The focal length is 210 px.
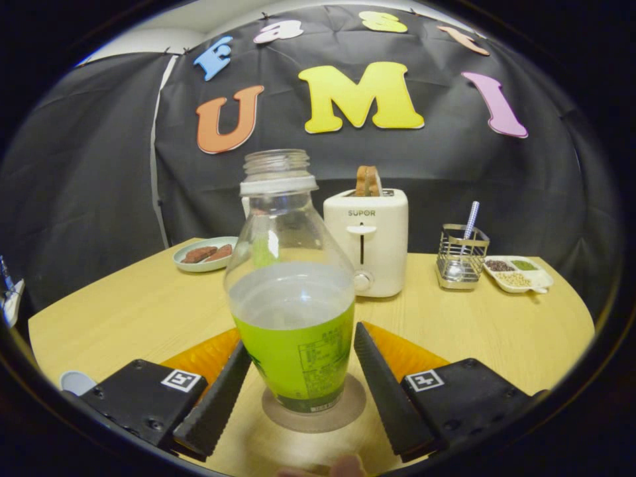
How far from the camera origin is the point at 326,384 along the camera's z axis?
0.342 feet

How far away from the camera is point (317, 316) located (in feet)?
0.29

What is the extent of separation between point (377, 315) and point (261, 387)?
198 millimetres

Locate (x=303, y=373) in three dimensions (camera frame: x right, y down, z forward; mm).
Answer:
(-7, 86, 95)

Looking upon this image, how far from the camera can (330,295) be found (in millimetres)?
94

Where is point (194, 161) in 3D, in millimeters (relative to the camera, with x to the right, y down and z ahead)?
(-466, -340, 664)

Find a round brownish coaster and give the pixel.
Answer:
[351, 406]

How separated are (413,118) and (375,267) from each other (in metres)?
0.47

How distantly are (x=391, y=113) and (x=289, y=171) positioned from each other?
1.793ft

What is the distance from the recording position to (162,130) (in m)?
0.66

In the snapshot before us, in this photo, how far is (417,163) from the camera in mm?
478

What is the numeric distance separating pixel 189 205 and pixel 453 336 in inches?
36.10

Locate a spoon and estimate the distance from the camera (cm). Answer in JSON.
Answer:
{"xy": [460, 258], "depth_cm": 31.8}

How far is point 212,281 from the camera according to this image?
1.361ft

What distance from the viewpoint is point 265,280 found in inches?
3.56

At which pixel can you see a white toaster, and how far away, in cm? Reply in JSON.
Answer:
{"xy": [368, 242], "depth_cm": 29.2}

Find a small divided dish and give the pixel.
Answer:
(516, 271)

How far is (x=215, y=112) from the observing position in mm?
590

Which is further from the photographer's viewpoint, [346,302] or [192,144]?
[192,144]

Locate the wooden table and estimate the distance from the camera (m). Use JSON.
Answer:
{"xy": [143, 312], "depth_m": 0.266}

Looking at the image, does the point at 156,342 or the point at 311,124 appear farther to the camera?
the point at 311,124
